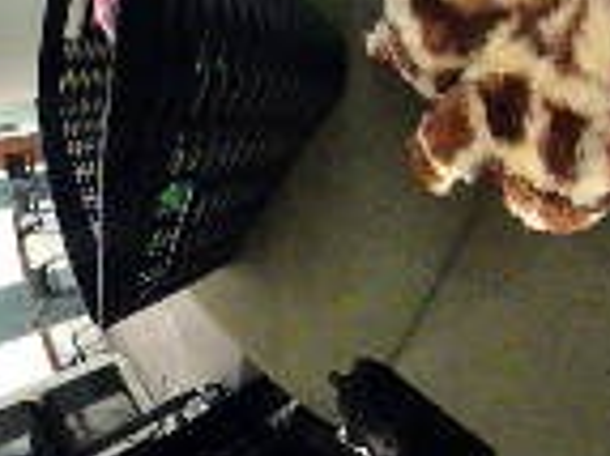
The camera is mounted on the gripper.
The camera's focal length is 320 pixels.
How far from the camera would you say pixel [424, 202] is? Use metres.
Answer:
The depth is 0.188m.
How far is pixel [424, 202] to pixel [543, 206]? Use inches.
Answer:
They're about 3.8in apart.
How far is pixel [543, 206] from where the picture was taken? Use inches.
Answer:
Depth: 3.6in.
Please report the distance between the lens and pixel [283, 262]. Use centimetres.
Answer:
The camera is 29.0cm from pixel [283, 262].
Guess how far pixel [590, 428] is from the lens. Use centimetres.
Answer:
Maybe 13.3cm.
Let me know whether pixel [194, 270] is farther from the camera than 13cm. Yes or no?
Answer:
yes
